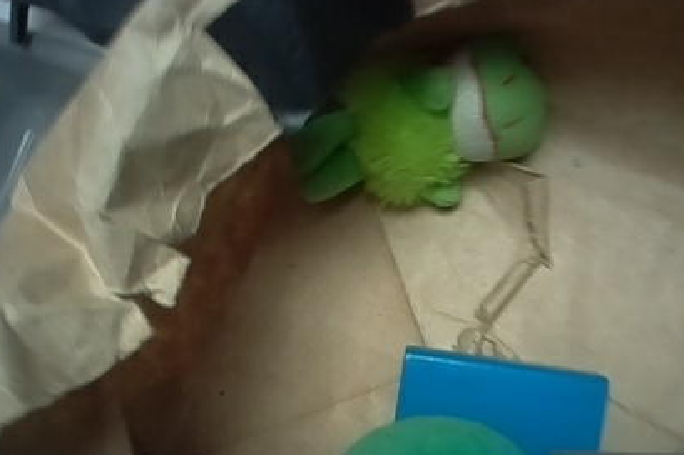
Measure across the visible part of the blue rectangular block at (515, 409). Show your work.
True span: about 6.1 cm
Endpoints: (400, 392), (602, 423)
Apparent span = sqrt((602 - 400)^2 + (423 - 392)^2) = 204 px
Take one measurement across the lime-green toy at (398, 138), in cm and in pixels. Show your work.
True span: about 7.6 cm
Endpoints: (298, 162), (546, 105)
Apparent span = sqrt((546 - 298)^2 + (162 - 105)^2) = 254 px
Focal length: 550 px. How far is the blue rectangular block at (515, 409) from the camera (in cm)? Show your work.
Distance from the camera = focal length * true span / apparent span = 550 * 6.1 / 204 = 16.4 cm
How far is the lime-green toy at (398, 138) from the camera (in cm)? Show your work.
Distance from the camera = focal length * true span / apparent span = 550 * 7.6 / 254 = 16.5 cm
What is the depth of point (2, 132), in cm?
26.9
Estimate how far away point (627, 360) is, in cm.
17.6
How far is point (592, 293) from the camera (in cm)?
17.9
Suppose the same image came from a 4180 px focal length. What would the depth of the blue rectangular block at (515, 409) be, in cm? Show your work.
Distance from the camera = focal length * true span / apparent span = 4180 * 6.1 / 204 = 125.0 cm
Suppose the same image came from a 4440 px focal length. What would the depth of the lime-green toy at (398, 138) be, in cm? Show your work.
Distance from the camera = focal length * true span / apparent span = 4440 * 7.6 / 254 = 132.9 cm
